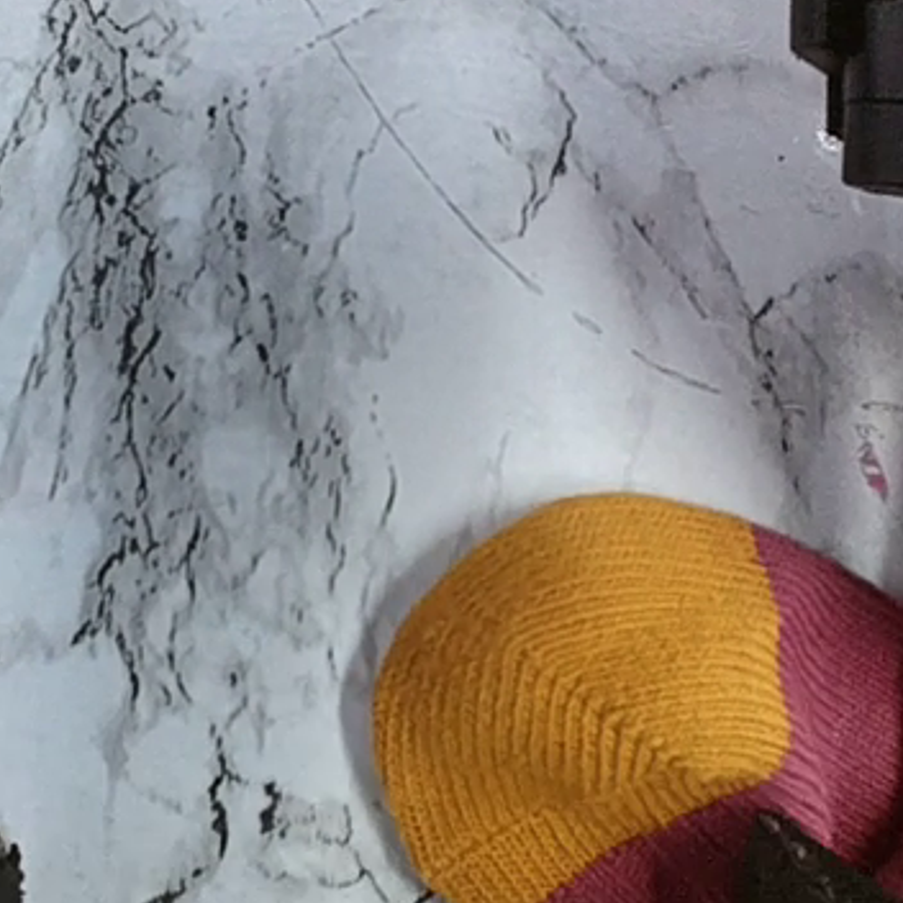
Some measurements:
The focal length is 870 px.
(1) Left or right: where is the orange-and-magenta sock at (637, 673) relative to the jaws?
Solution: right
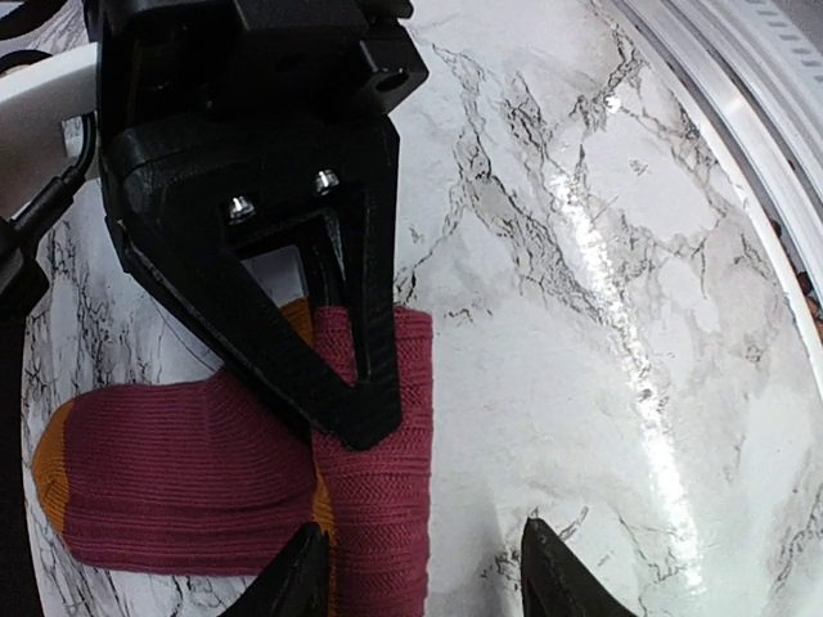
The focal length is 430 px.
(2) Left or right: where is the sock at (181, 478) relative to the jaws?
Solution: left
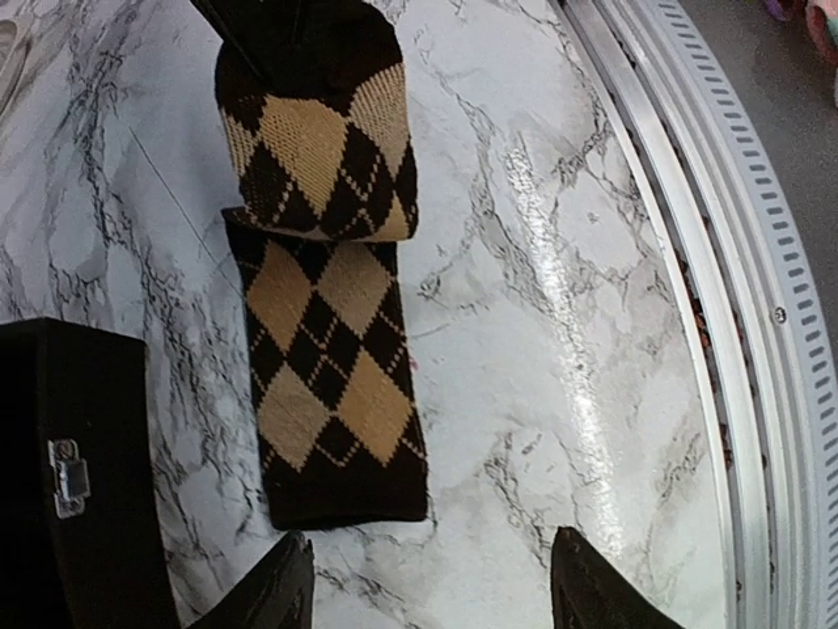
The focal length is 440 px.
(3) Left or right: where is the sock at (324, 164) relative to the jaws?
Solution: left
